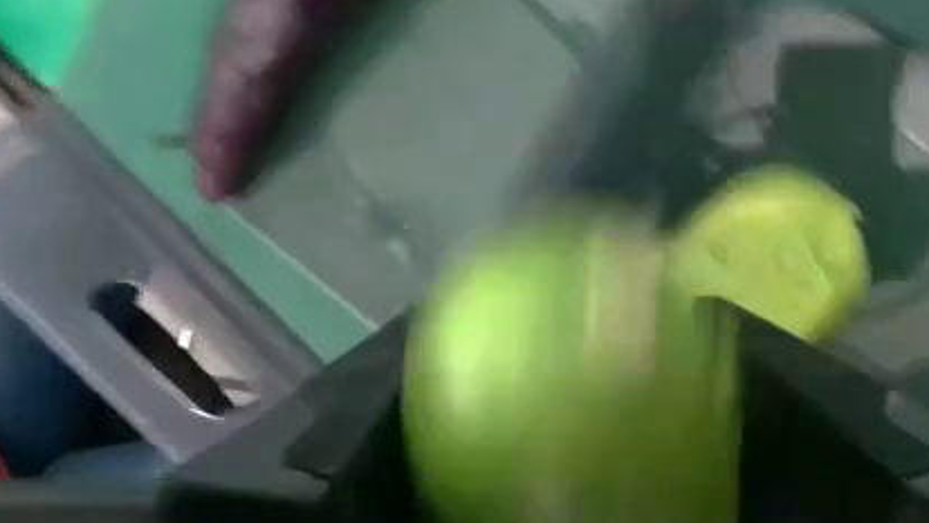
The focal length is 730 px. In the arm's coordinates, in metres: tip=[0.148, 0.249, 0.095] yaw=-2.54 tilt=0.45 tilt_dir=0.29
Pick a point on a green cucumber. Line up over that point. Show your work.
Green cucumber: at (577, 402)
Where the gripper would land: (588, 324)
Offset right in the picture ≈ 0.010 m
Offset up in the picture ≈ 0.005 m (measured in the arm's xy plane; from this camera angle, the point appears below the landing spot)
Picture right, in the arm's axes = (cos(yaw), sin(yaw)) = (cos(-2.54), sin(-2.54)) = (-0.824, -0.566)
Picture up, in the arm's axes = (-sin(yaw), cos(yaw)) = (0.566, -0.824)
Move = offset right × picture right + offset up × picture up = 0.010 × (-0.824, -0.566) + 0.005 × (0.566, -0.824) = (-0.005, -0.010) m
Target = tip + move = (0.148, 0.249) + (-0.005, -0.010) = (0.143, 0.239) m
Length of the move = √((-0.005)² + (-0.010)²) = 0.011 m
Lined up before moving (within 0.02 m)? 0.011 < 0.02, so yes
